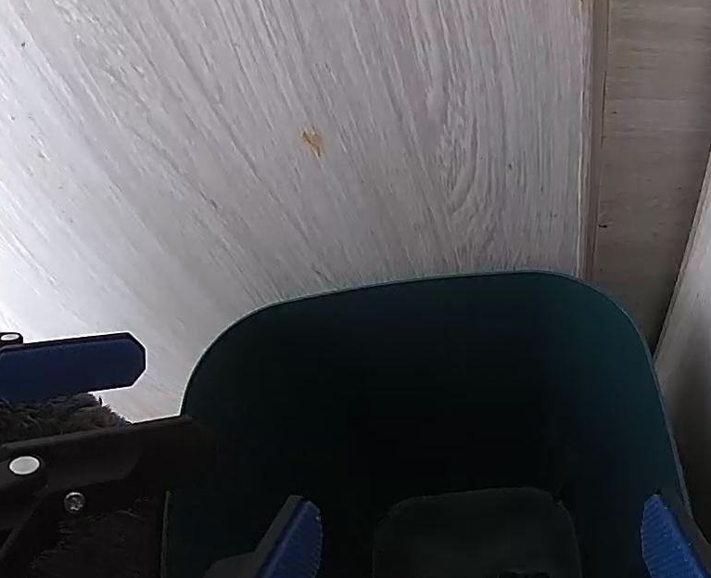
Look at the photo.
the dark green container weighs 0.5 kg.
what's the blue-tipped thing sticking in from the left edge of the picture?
part of a gripper
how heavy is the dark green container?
0.5 kg
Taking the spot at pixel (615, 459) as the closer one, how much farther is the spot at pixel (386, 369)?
5.0 cm.
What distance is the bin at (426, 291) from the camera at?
27.0 cm.
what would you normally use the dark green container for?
it's normally used for holding things, such as rubbish.
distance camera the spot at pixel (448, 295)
26.9 cm.
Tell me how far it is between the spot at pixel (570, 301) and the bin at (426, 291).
6.8 cm.
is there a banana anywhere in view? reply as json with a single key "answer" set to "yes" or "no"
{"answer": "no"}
